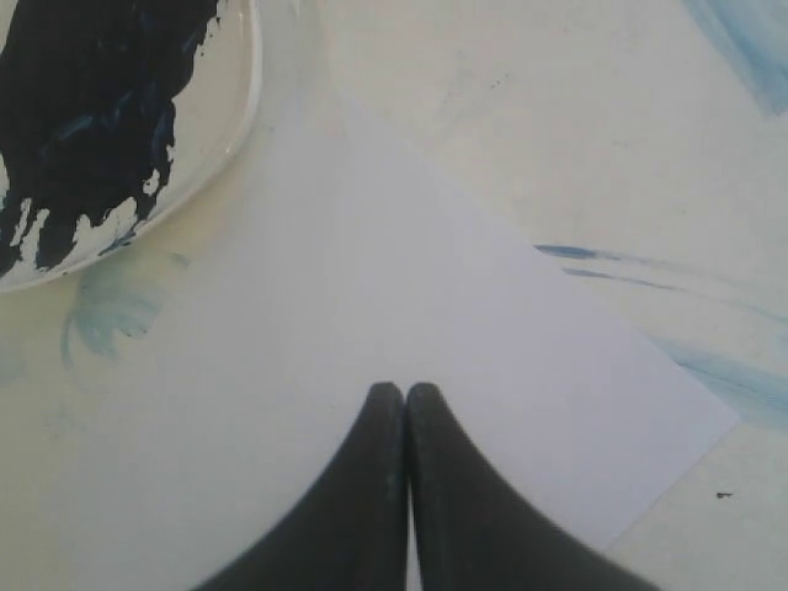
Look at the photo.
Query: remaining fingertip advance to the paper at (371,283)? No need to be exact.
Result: 0.12 meters forward.
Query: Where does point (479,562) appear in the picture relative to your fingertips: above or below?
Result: Below.
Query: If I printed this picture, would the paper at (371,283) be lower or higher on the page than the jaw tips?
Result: Higher.
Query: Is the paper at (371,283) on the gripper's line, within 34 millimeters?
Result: Yep
